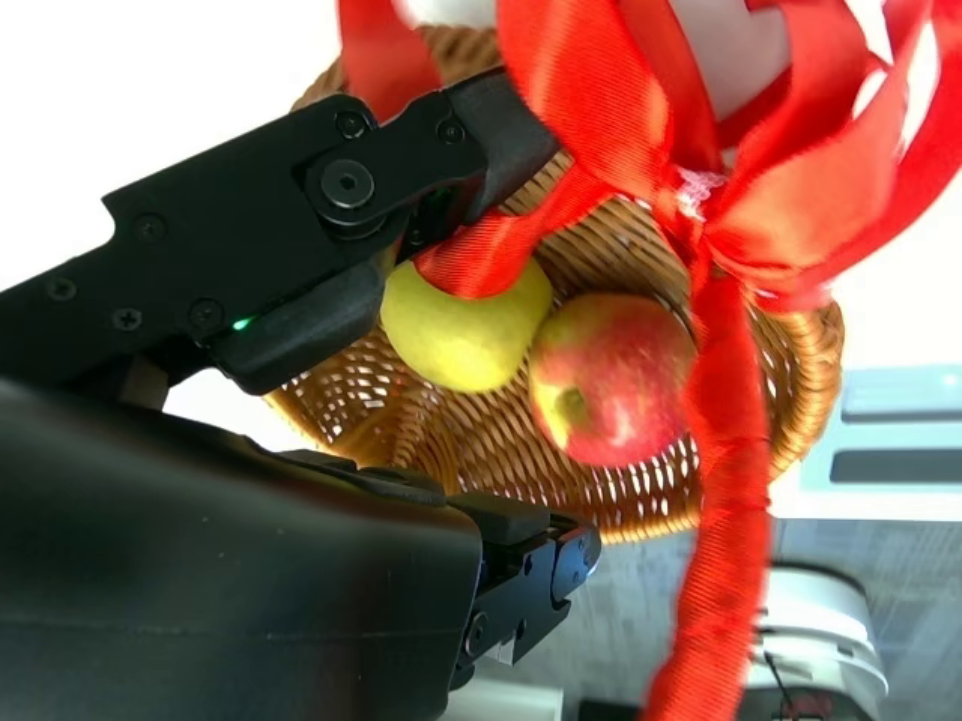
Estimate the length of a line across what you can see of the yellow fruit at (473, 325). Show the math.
Actual size ≈ 5.7 cm
Edges: (384, 329), (541, 323)
Size in the image = √((541 - 384)² + (329 - 323)²) = 157 px
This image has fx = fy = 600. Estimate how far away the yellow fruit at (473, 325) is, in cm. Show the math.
Depth = focal length × actual size / size in the image = 600 × 5.7 / 157 = 21.8 cm
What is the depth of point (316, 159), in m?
0.082
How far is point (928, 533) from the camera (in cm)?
119.9
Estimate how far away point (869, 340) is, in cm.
25.4
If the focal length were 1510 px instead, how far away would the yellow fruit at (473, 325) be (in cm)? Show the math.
Depth = focal length × actual size / size in the image = 1510 × 5.7 / 157 = 54.8 cm
